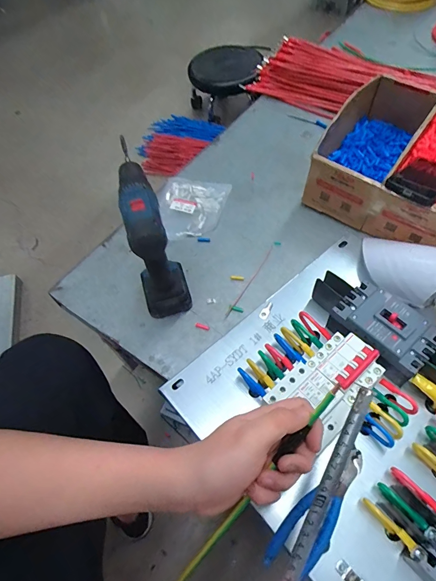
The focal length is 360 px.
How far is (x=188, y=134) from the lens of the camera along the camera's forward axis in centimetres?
142.7

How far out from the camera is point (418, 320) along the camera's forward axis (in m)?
0.476

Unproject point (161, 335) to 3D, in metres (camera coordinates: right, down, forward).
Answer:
(-0.090, 0.073, 0.569)

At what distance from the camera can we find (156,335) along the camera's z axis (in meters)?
0.570

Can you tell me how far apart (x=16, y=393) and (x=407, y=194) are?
63.0cm

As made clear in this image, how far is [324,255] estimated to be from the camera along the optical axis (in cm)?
62.6

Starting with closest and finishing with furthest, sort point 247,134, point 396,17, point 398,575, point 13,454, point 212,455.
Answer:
point 212,455
point 13,454
point 398,575
point 247,134
point 396,17

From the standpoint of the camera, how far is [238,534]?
0.762 m

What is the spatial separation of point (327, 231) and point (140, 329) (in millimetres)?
383

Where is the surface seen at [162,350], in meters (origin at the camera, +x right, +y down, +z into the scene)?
(-0.086, 0.094, 0.556)

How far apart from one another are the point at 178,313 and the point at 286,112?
0.600m

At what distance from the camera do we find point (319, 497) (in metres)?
0.291

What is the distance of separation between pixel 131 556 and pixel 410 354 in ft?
2.379

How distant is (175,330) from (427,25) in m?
1.290

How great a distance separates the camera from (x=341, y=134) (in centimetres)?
74.2

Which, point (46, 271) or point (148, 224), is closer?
point (148, 224)

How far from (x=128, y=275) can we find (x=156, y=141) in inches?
37.08

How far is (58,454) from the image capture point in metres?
0.315

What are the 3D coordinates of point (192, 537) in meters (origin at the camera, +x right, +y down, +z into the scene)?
(-0.055, 0.543, 0.780)

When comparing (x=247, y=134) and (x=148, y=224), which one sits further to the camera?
(x=247, y=134)

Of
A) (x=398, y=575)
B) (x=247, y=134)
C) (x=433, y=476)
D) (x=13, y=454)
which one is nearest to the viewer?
(x=13, y=454)

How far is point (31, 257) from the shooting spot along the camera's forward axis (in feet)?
3.787

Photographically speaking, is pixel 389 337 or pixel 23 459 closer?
pixel 23 459
